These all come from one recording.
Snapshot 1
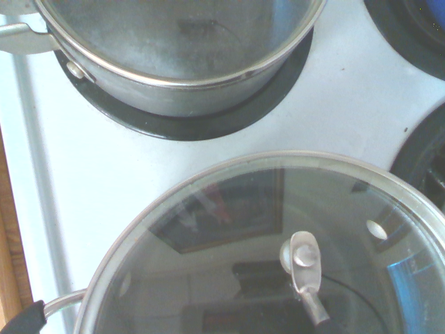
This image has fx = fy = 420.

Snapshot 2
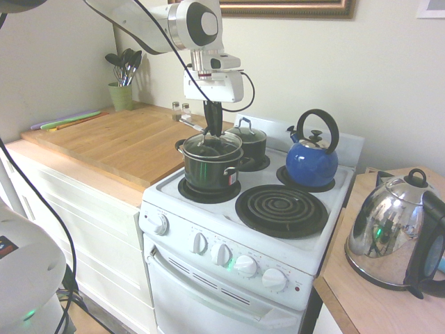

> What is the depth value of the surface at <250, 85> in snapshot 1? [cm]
The surface at <250, 85> in snapshot 1 sits about 24.7 cm away.
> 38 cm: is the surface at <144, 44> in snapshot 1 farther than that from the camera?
no
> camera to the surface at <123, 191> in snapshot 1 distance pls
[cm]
Depth: 29.7 cm.
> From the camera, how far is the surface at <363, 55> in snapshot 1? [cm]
Looks like 32.4 cm.
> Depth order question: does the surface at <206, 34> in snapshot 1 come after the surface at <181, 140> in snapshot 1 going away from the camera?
no
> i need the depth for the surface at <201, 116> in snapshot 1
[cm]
I'd say 29.1 cm.
